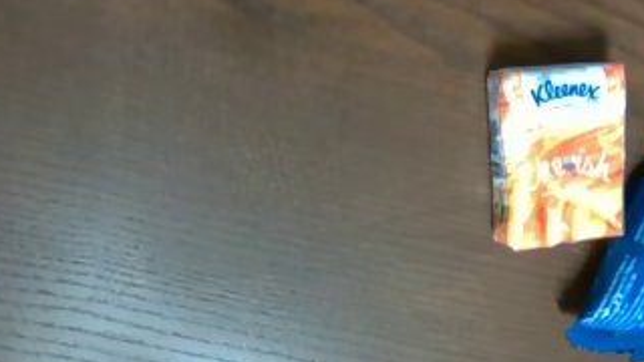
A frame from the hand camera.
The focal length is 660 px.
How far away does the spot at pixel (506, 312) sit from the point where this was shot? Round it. Roughly 30 cm
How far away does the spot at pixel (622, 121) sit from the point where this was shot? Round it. Roughly 26 cm
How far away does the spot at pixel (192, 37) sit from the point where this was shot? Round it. Roughly 26 cm
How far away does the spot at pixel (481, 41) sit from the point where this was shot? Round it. Roughly 28 cm
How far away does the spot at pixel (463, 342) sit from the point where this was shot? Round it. Roughly 30 cm
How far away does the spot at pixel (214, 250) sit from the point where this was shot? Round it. Roughly 28 cm
